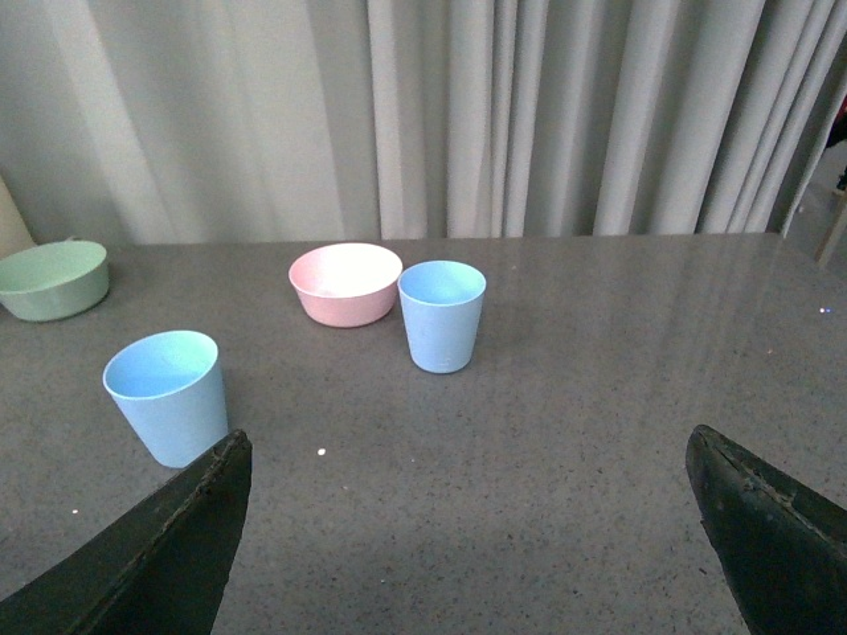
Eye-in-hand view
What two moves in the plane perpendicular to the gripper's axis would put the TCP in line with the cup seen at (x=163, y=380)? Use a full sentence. The sideways and vertical offset from the gripper's axis to the cup seen at (x=163, y=380) is 209mm to the left and 170mm down.
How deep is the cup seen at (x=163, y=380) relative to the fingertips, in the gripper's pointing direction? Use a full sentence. Counting only the direction the gripper points, the cup seen at (x=163, y=380) is ahead of the jaw tips by 251mm.
